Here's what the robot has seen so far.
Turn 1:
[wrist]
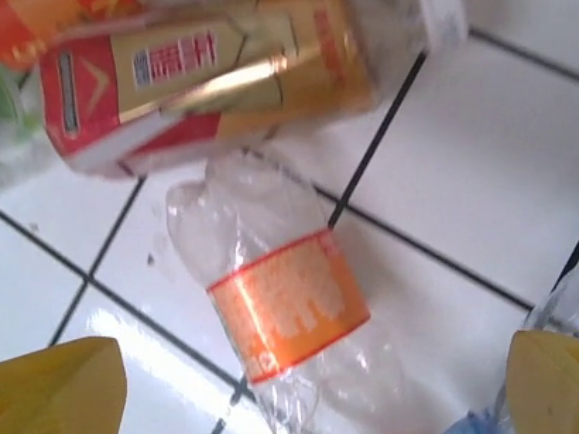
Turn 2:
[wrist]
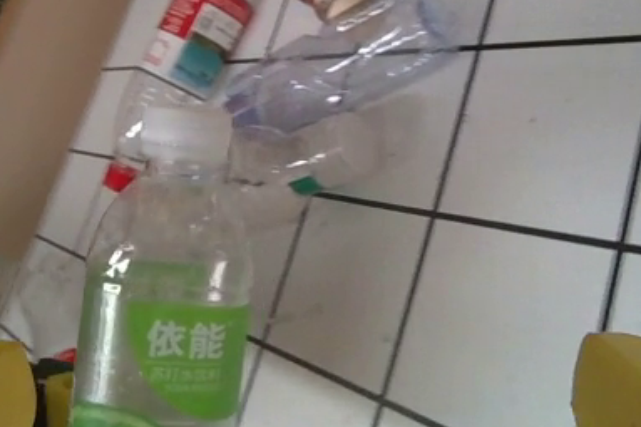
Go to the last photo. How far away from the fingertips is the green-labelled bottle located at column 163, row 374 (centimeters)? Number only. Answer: 13.9
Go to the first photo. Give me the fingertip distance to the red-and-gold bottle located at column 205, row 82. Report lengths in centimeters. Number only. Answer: 14.8
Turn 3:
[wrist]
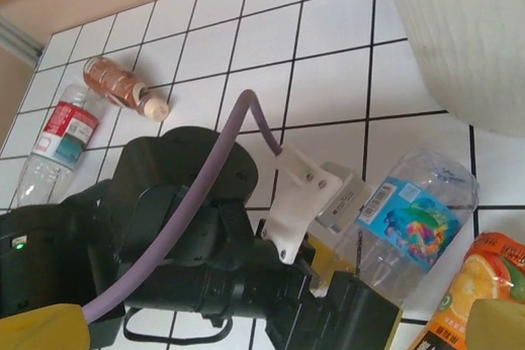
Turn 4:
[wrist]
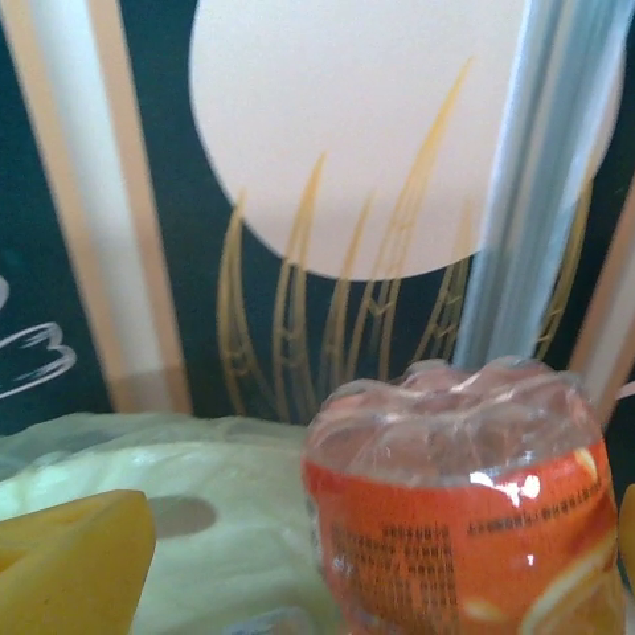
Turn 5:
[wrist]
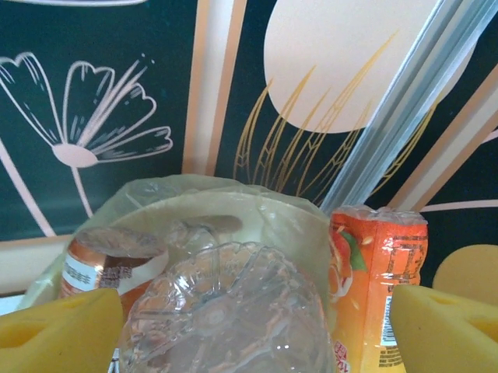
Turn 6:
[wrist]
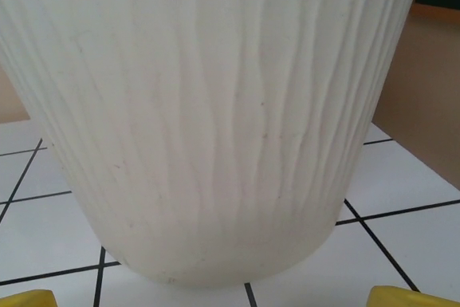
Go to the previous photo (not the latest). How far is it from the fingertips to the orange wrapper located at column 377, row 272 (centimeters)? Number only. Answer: 12.2
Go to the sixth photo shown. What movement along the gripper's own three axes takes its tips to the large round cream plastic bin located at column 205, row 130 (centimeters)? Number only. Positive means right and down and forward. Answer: (-0.2, -3.6, 6.0)
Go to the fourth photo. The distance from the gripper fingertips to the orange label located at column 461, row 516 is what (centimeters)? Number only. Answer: 1.6
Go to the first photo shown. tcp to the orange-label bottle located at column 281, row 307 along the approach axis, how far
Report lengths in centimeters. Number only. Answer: 9.2
